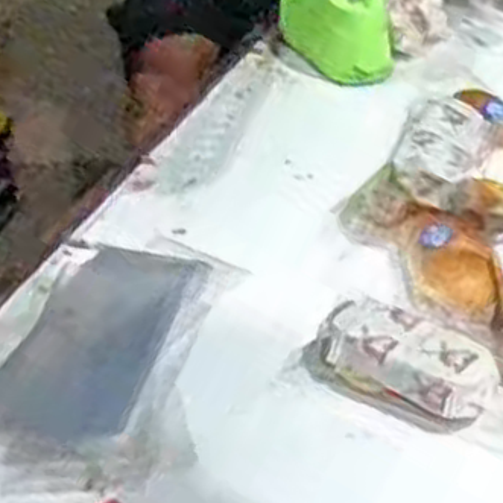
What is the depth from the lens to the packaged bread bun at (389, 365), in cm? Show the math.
Edge pixels: (319, 327), (489, 401)
True size across the view ~ 14.8 cm
Apparent size = sqrt((489 - 319)**2 + (401 - 327)**2) = 185 px
Focal length ~ 1090 px
Depth = focal length * true size / apparent size = 1090 * 14.8 / 185 = 87.2 cm
